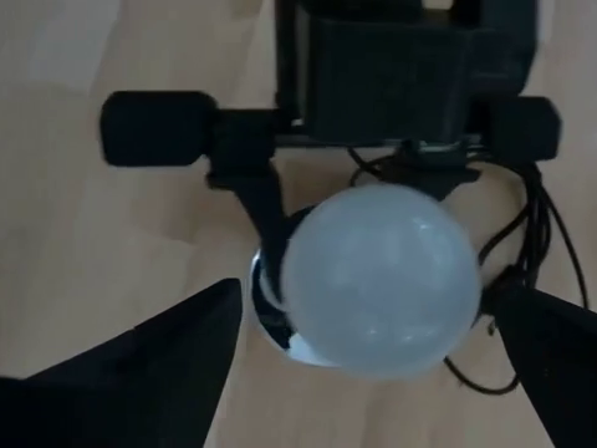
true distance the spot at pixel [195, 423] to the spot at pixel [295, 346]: 162 mm.
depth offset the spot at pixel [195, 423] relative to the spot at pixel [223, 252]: -170 mm.
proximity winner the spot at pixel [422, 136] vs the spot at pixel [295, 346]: The spot at pixel [422, 136].
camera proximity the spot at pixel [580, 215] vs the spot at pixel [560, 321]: The spot at pixel [560, 321].
